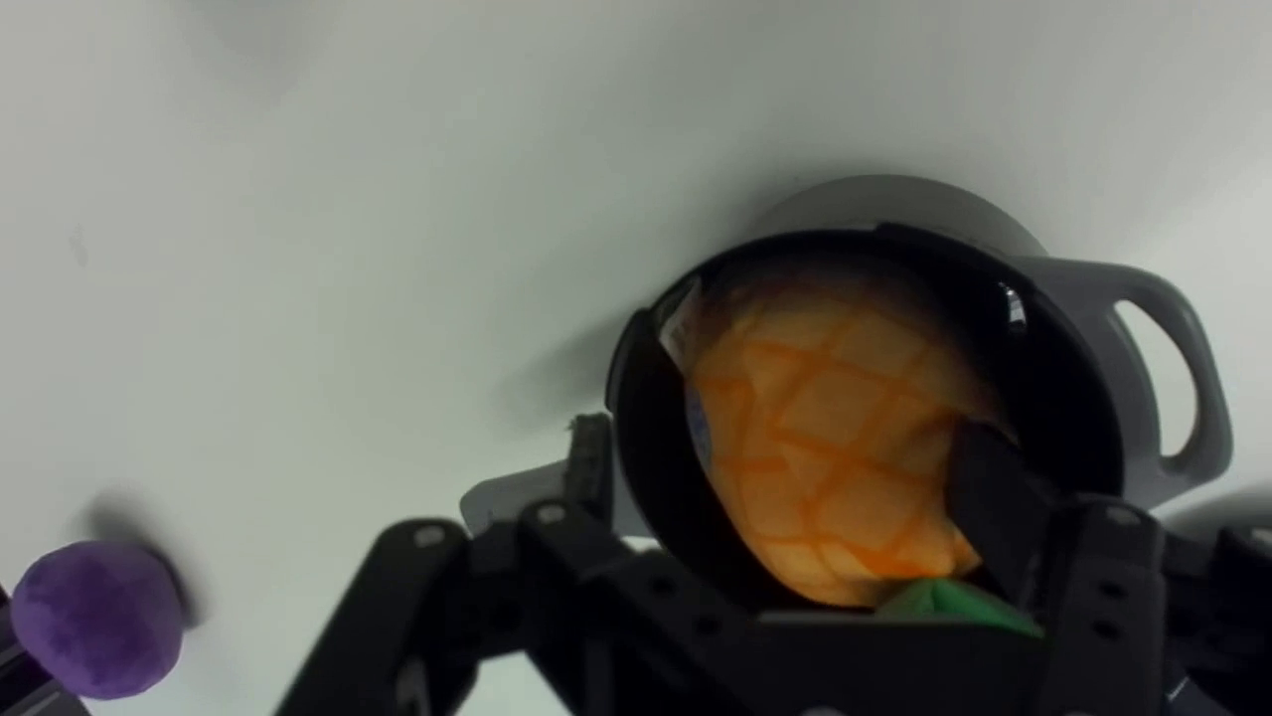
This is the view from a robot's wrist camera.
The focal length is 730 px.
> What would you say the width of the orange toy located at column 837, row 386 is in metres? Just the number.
0.066
